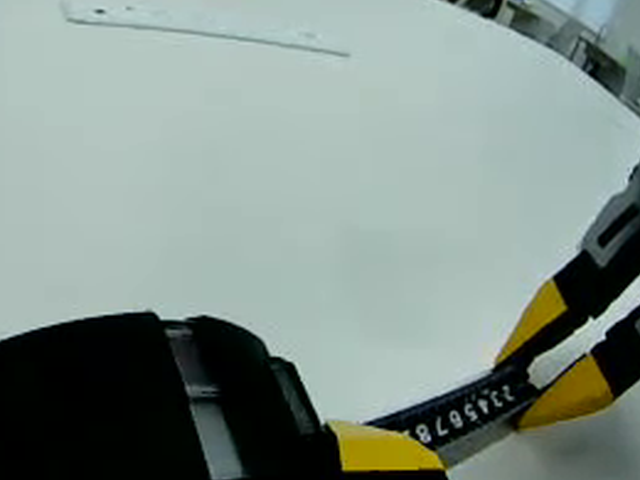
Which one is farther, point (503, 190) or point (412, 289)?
point (503, 190)

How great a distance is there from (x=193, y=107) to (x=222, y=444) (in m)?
0.284

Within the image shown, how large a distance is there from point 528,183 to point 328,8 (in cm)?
40.0

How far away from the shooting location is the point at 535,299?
24.8 cm

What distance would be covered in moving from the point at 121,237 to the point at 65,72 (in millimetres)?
159

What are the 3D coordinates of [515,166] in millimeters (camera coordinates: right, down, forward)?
(198, -65, 492)

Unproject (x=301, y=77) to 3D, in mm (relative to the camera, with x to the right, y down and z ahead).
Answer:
(-12, -138, 438)

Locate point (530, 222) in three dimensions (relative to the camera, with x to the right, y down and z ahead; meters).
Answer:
(0.175, -0.009, 0.404)

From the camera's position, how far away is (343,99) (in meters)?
0.434

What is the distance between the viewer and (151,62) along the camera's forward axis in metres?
0.354

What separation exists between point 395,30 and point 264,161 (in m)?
0.537

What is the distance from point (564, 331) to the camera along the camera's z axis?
0.236m

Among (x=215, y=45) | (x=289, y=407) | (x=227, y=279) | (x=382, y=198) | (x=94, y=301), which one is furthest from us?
(x=215, y=45)

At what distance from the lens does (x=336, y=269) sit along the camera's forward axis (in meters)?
0.259

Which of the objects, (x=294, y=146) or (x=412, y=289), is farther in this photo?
(x=294, y=146)

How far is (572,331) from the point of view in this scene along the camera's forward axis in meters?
0.238

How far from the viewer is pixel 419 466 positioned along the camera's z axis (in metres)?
0.097

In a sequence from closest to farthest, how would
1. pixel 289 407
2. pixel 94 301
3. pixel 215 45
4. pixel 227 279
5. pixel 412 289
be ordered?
pixel 289 407, pixel 94 301, pixel 227 279, pixel 412 289, pixel 215 45

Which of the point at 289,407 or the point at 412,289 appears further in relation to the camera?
the point at 412,289

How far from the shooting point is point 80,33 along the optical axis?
0.354m

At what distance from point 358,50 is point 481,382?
443mm

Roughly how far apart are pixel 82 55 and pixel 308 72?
206 mm

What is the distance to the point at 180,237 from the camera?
230 mm
